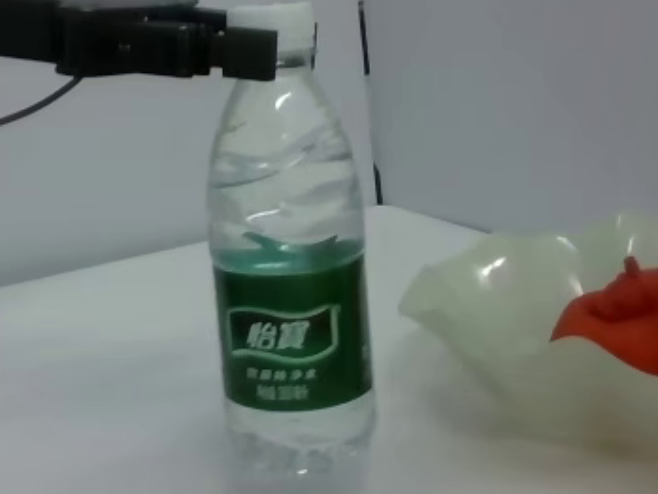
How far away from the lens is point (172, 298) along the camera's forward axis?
770 millimetres

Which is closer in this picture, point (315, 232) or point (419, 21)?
point (315, 232)

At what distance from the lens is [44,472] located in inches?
20.68

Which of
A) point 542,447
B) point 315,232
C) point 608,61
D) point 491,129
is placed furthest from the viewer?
point 491,129

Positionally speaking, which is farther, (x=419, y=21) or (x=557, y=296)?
(x=419, y=21)

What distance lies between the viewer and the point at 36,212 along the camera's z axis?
34.05 inches

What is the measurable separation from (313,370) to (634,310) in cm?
15.0

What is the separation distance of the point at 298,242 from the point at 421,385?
0.17 metres

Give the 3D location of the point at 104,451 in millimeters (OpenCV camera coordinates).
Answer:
(-107, 98, 541)

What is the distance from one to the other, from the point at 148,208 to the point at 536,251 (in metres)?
0.37

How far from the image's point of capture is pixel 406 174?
3.079 ft

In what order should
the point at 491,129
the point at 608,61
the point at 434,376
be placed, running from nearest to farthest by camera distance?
the point at 434,376, the point at 608,61, the point at 491,129

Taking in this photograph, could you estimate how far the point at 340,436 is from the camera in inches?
18.51

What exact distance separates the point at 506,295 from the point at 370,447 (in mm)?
138

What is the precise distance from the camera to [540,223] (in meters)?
0.80

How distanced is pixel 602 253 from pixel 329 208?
245 millimetres

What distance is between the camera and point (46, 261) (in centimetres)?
87.7

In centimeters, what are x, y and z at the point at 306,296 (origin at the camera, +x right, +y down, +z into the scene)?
(-0.9, 1.9, 44.1)

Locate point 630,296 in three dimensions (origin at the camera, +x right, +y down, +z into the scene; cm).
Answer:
(13.0, 2.1, 51.2)

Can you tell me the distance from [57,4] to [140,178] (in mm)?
477

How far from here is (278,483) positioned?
19.46 inches

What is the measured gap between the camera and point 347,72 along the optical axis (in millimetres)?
945
